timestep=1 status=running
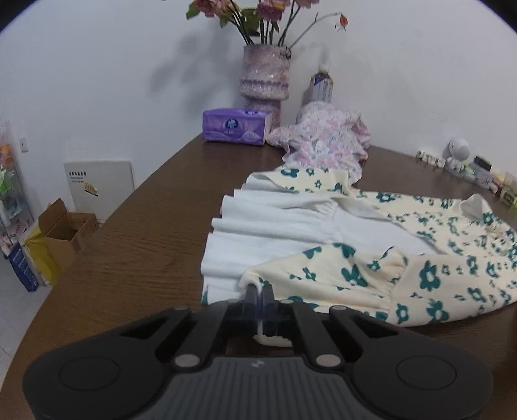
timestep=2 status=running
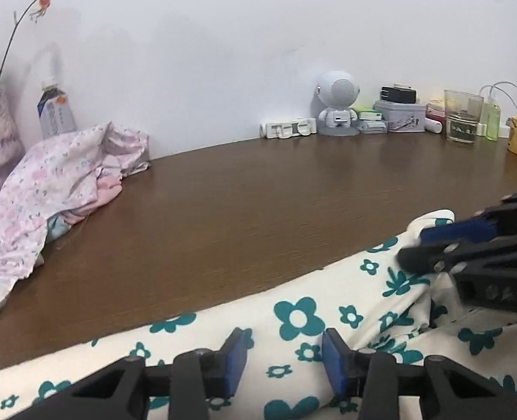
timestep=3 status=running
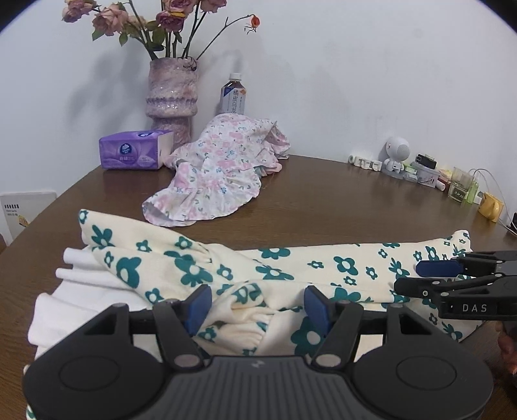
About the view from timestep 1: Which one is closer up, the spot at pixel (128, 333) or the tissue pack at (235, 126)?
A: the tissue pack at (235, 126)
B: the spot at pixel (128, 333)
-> B
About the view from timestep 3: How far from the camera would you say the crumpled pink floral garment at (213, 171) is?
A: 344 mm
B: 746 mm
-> A
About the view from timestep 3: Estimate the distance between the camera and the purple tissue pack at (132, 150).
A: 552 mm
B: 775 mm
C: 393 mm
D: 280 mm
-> C
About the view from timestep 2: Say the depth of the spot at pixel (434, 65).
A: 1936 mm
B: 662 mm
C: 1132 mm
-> B
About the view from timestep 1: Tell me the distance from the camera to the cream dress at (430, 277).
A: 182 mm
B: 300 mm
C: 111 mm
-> A
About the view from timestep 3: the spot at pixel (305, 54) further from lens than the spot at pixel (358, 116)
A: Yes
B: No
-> B
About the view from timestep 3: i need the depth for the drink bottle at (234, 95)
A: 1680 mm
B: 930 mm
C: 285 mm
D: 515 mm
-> D
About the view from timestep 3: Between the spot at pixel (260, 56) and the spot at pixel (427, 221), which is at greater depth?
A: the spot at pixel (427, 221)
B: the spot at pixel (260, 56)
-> B
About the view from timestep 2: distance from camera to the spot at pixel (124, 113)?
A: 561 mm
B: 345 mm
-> A
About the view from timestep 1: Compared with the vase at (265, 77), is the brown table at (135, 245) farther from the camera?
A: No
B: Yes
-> A
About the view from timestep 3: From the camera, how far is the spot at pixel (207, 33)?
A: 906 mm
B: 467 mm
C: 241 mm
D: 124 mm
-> B
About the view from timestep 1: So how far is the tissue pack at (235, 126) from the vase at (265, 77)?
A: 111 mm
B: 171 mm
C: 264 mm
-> B
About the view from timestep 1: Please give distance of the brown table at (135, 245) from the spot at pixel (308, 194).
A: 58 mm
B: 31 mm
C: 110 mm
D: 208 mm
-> D
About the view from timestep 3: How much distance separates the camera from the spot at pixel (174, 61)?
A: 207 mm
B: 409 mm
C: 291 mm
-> B
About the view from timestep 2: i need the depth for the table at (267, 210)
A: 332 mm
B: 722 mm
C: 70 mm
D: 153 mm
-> A
